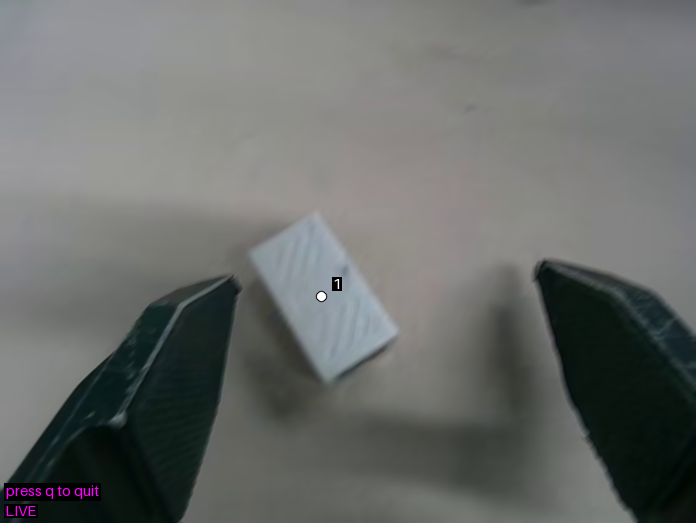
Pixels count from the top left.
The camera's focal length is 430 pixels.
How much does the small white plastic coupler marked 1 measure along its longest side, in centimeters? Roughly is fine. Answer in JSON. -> {"estimate_cm": 3}
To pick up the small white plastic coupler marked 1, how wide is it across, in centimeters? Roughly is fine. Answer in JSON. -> {"estimate_cm": 2}
